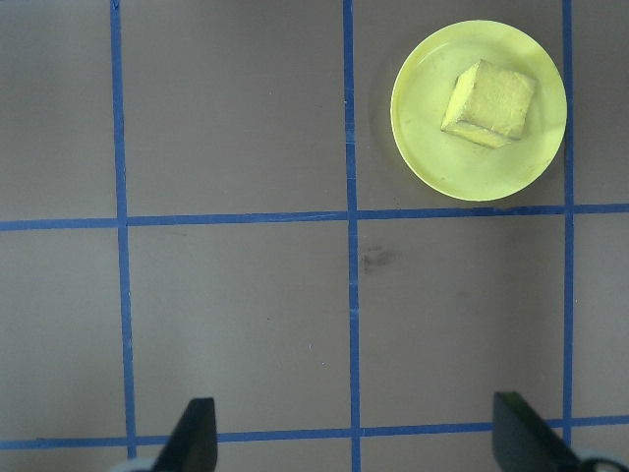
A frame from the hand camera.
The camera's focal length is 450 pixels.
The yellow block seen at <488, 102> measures 0.077 meters across.
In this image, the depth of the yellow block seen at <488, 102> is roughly 0.420 meters.
